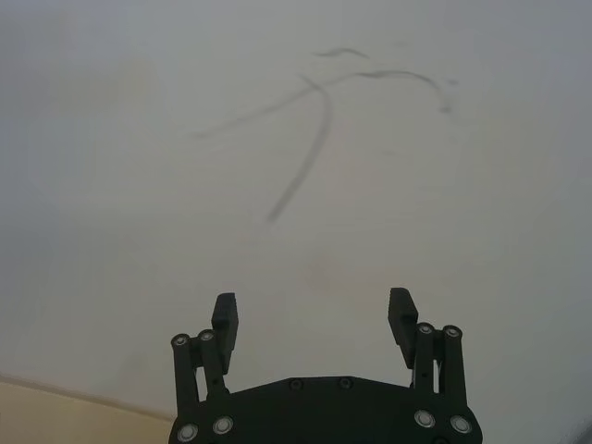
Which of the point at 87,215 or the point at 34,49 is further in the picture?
the point at 87,215

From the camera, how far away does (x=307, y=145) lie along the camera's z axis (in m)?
0.26

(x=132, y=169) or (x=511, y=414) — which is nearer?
(x=132, y=169)

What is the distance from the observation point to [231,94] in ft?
0.81

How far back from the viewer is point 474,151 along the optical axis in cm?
24.9

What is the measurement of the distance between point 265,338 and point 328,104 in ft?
0.64

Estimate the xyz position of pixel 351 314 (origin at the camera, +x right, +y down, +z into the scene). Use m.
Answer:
(0.044, 0.076, 0.298)

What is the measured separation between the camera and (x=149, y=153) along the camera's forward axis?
260 millimetres

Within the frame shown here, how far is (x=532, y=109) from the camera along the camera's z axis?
240 mm

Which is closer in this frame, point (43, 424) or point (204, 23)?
point (204, 23)

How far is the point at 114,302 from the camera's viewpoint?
0.30 m

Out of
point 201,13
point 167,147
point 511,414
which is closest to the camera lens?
point 201,13

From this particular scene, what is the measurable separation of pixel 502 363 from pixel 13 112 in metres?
0.42

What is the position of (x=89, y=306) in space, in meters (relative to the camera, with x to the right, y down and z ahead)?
(-0.174, 0.071, 0.301)

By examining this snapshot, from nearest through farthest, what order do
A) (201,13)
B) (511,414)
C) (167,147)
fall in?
1. (201,13)
2. (167,147)
3. (511,414)

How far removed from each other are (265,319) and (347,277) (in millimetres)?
77

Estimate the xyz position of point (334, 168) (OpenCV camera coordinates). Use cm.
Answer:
(2.6, -3.8, 26.3)

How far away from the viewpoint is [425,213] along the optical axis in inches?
10.57

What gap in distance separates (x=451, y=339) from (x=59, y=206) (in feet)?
0.91

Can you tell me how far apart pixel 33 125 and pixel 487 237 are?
33.6 centimetres

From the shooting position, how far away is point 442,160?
0.25 meters

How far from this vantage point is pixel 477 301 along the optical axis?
291 millimetres

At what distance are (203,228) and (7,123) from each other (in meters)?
0.15
